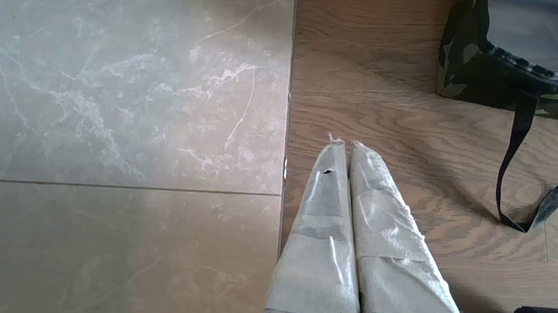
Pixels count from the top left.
The scene depth at point (338, 31) is 72.6 cm.
Comparing how far point (408, 23) and point (506, 312) are from the camera, the farther is point (408, 23).
Of point (516, 74) and point (43, 13), the one nearer the lens is point (516, 74).
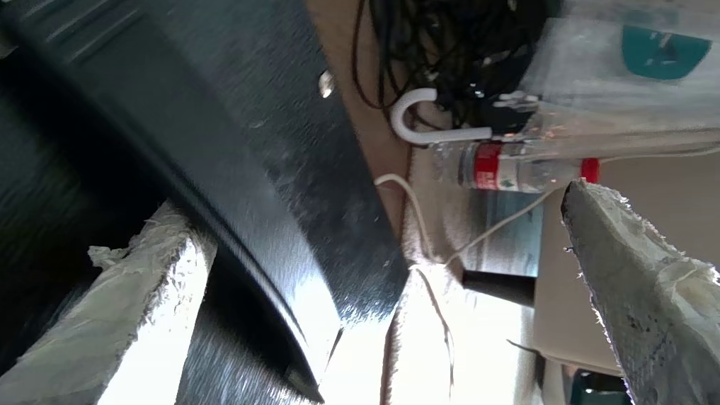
The scene depth at point (389, 130) is 51.4 cm.
Comparing how far point (337, 36) and point (661, 113) are from the camera, the farther is point (661, 113).
Of point (365, 6) and point (460, 401), the one nearer the lens is point (365, 6).
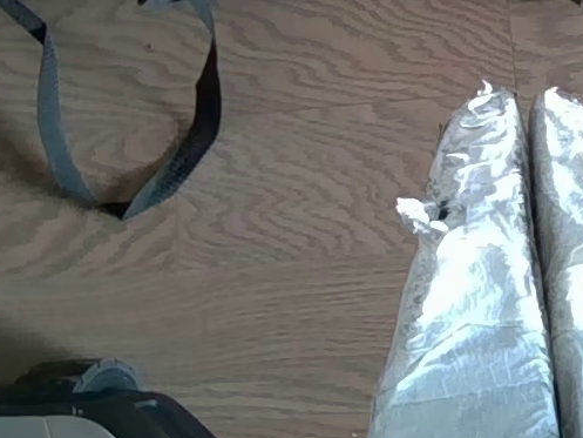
The scene depth at point (352, 112) is 64.7 cm.
Comparing how far point (81, 4) and point (425, 34) are from the camera, the farther is point (81, 4).
